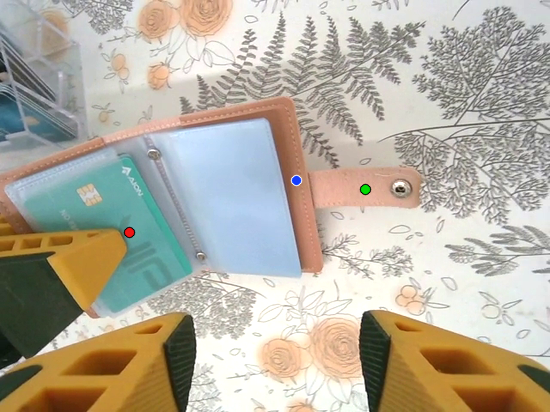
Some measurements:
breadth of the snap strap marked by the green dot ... 20 mm
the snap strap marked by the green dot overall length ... 54 mm
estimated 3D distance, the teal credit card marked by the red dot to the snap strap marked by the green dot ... 130 mm
